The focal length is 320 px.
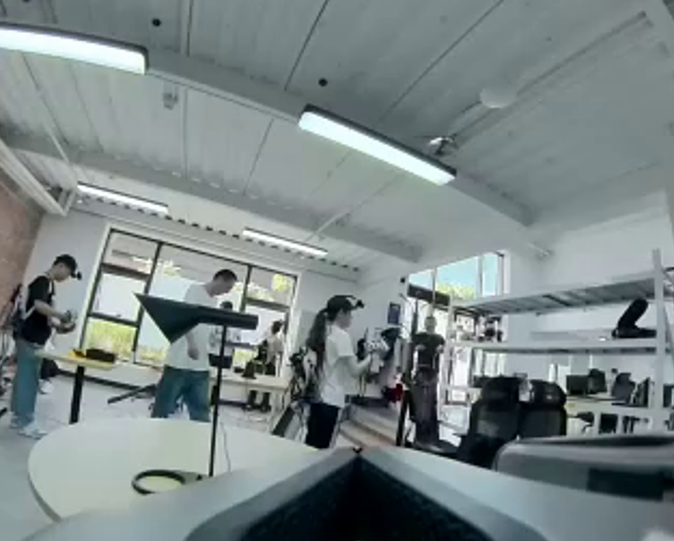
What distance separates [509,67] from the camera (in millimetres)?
1439

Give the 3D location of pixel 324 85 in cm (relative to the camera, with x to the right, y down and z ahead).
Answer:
(-8.0, -113.1, 183.1)

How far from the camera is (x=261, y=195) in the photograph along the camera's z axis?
3.390 metres

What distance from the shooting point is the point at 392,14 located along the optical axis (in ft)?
4.280

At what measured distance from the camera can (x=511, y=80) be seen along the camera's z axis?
4.973ft

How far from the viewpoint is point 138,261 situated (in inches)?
169.29

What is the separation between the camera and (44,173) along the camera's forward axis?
10.710 feet

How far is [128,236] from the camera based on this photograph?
4.283 meters

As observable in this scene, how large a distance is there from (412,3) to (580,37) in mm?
822

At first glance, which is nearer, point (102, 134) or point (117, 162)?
point (102, 134)

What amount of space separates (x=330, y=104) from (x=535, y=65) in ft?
4.037

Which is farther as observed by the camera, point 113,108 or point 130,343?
point 130,343

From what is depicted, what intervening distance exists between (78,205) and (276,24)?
4198 millimetres

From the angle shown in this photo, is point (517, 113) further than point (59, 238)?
No

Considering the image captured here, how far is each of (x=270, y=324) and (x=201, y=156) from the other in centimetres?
268.1

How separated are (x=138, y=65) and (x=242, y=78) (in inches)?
24.41

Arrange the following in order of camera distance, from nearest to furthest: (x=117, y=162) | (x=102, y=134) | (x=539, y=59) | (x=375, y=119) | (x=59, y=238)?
(x=539, y=59) < (x=375, y=119) < (x=102, y=134) < (x=117, y=162) < (x=59, y=238)

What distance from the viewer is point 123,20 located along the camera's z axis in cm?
140.7

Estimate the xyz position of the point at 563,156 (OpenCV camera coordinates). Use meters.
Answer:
(1.593, -0.818, 1.961)

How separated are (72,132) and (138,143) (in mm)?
752

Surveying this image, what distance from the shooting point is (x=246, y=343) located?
470.8 centimetres

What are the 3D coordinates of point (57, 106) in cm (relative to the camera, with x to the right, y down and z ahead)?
(-241.6, -142.9, 214.0)

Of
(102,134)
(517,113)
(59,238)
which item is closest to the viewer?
(517,113)
